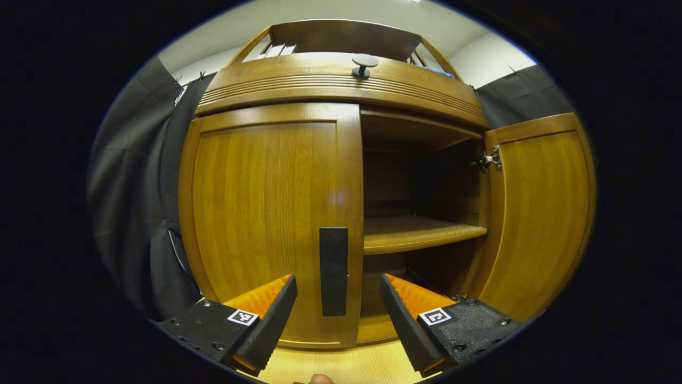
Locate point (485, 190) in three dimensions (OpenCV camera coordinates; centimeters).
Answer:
(28.7, -1.0, 24.6)

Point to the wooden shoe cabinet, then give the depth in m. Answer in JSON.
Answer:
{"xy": [341, 90], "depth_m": 0.200}

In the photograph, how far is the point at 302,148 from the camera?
20.1 cm

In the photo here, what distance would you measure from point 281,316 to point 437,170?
493 mm

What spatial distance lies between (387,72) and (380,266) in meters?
0.681

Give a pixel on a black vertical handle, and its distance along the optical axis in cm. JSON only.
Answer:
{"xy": [333, 271], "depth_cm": 17.4}

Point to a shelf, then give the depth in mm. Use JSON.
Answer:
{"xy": [421, 233], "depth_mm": 280}

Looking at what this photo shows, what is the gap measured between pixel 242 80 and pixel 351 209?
302 mm

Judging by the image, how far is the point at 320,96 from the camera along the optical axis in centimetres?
19.7

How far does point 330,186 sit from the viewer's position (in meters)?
0.208

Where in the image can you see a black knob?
[364,63]

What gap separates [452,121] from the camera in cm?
22.9

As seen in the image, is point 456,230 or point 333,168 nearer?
point 333,168

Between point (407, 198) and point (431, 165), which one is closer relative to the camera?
point (431, 165)

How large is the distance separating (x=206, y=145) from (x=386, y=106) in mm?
273

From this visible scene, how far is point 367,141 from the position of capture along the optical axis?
41.2cm

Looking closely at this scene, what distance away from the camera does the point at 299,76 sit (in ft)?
0.646

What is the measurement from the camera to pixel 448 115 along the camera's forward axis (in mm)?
218

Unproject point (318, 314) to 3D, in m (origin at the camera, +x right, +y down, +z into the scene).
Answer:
(-0.035, 0.218, 0.209)

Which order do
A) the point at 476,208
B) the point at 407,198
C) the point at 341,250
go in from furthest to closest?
the point at 407,198 > the point at 476,208 > the point at 341,250

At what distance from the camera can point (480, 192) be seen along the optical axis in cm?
26.1
